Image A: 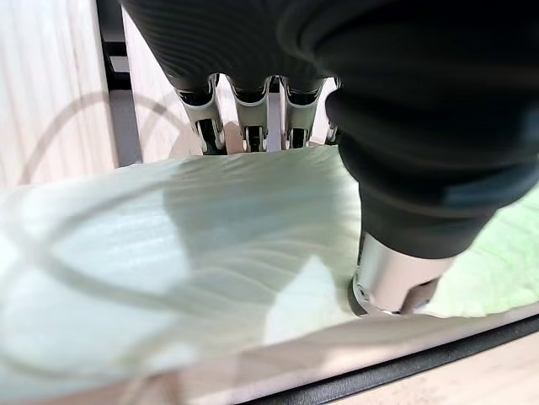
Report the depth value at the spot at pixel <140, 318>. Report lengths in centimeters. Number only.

9.4

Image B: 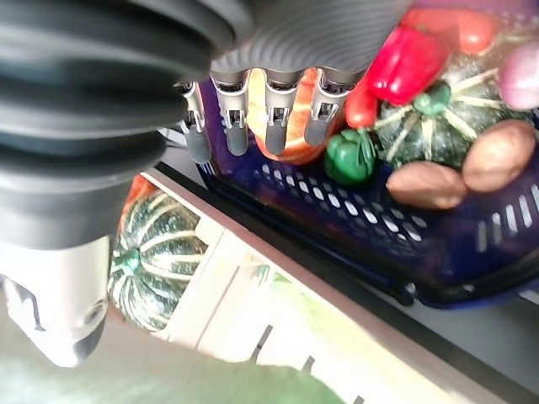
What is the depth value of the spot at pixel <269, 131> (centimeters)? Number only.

17.2

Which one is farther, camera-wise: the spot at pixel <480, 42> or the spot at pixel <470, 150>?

spot at pixel <470, 150>

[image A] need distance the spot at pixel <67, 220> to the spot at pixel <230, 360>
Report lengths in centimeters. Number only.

8.2

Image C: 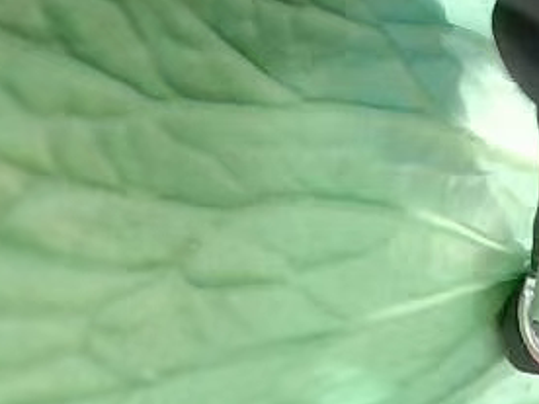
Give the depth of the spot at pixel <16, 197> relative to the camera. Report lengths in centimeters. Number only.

8.9

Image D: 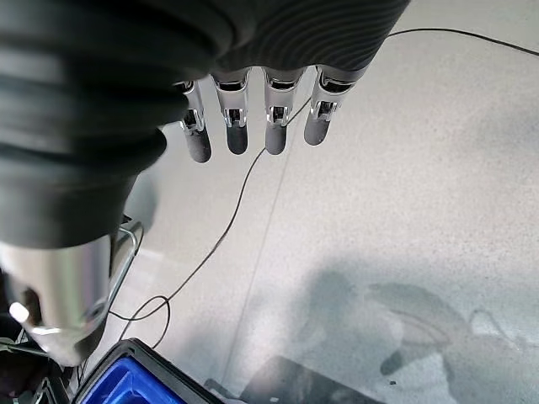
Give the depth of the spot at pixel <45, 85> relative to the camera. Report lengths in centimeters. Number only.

3.8

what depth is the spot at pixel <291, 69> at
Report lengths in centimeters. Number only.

8.7

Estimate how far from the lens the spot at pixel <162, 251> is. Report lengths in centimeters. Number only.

101.4

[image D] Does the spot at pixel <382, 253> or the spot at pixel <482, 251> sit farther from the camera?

spot at pixel <382, 253>

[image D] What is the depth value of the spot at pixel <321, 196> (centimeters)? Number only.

71.9

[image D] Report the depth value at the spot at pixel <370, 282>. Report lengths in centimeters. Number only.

55.4

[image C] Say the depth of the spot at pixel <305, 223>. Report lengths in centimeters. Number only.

9.9

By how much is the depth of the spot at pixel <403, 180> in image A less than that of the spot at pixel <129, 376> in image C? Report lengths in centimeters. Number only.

4.1

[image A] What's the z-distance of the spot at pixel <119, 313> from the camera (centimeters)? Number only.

9.4

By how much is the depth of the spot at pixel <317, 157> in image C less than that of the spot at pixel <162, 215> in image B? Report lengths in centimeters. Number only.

30.8

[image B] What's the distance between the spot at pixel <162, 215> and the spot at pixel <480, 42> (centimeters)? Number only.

45.0

